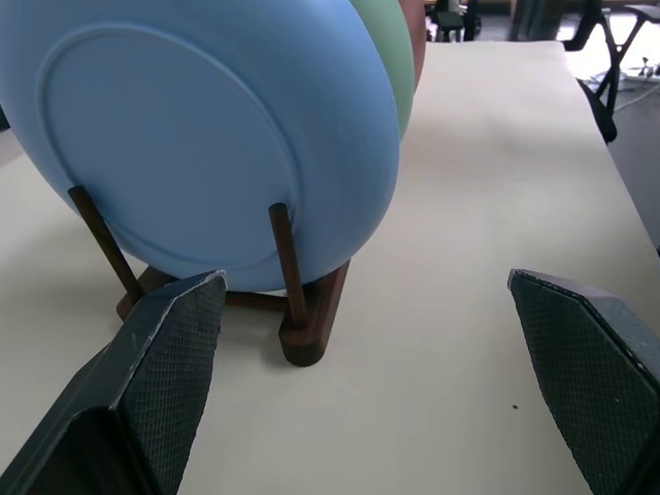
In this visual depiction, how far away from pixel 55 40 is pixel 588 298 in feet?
0.615

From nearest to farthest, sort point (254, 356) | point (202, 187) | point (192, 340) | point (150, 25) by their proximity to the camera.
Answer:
point (192, 340) → point (150, 25) → point (202, 187) → point (254, 356)

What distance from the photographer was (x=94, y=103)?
0.165 meters

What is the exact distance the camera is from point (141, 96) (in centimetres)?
15.6

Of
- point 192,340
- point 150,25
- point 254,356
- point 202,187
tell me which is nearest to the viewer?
point 192,340

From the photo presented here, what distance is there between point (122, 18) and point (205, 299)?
109 millimetres

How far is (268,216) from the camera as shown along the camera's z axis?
0.183 m

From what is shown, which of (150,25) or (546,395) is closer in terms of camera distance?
(546,395)

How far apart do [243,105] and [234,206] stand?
52 millimetres

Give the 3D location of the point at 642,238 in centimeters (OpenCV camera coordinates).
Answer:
(21.9, -0.8, 28.1)

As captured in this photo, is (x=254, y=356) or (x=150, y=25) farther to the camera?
(x=254, y=356)

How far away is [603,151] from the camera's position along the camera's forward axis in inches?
14.65

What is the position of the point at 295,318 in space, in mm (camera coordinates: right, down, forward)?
(-18, 37, 218)

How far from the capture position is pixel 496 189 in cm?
33.4

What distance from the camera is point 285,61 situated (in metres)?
0.133

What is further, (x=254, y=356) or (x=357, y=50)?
(x=254, y=356)

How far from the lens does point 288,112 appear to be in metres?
0.145

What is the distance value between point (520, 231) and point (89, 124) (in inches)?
10.73

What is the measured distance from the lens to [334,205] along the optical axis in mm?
174

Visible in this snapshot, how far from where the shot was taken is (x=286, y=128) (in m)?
0.149

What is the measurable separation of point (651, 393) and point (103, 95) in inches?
7.45

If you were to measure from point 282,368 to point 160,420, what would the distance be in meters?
0.161

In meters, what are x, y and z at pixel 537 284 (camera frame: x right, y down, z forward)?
(0.045, 0.007, 0.087)
